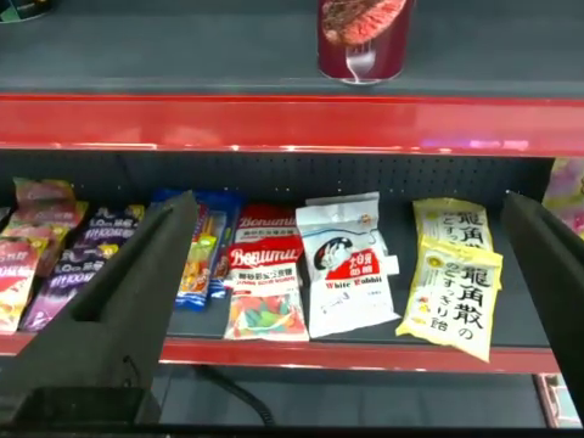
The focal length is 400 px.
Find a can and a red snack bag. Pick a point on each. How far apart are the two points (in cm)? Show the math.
Can: pixel (363, 26), depth ~ 25.6 cm
Red snack bag: pixel (265, 304), depth ~ 61.6 cm
Offset in the image plane ~ 27.7 cm
Depth offset = 61.6 - 25.6 = 36.0 cm
Straight-line distance = sqrt(offset in the image plane**2 + depth offset**2) = sqrt(27.7**2 + 36.0**2) = 45.4 cm
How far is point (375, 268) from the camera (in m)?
0.636
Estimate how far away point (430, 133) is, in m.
0.290
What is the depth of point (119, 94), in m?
0.293
